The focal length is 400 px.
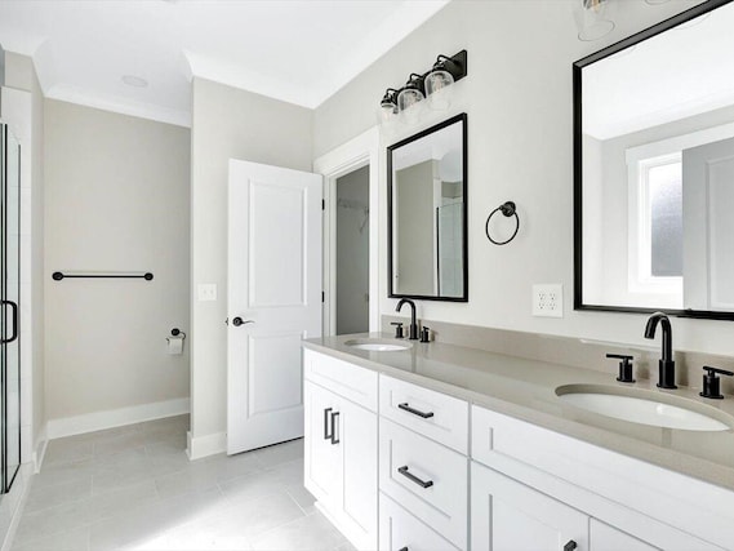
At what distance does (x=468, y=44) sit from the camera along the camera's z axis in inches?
72.4

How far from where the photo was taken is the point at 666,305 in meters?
1.16

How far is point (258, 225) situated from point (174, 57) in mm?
1218

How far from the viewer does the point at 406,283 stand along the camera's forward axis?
2249 millimetres

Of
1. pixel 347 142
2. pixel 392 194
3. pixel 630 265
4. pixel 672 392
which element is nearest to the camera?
pixel 672 392

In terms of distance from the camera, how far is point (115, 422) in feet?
10.8

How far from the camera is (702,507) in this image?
2.14 feet

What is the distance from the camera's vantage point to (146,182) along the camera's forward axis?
3.43 m

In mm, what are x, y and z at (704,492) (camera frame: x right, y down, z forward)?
(572, 366, 651)

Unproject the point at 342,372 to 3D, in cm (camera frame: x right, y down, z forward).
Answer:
(-10, 42, 173)

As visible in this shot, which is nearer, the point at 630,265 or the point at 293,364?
the point at 630,265

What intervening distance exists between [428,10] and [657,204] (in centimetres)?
155

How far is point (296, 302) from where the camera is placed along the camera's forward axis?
9.57 feet

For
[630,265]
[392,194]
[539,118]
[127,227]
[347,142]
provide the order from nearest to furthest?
[630,265]
[539,118]
[392,194]
[347,142]
[127,227]

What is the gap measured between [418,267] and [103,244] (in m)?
2.62

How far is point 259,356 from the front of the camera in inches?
109

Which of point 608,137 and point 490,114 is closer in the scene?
point 608,137

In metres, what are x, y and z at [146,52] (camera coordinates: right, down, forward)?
(-1.42, -1.44, 2.62)

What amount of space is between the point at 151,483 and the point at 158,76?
2.70m

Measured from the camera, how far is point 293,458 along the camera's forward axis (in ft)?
8.63

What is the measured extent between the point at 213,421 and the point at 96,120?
8.21 feet

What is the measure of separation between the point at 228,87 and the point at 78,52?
3.00 ft

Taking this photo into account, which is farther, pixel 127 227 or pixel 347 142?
pixel 127 227
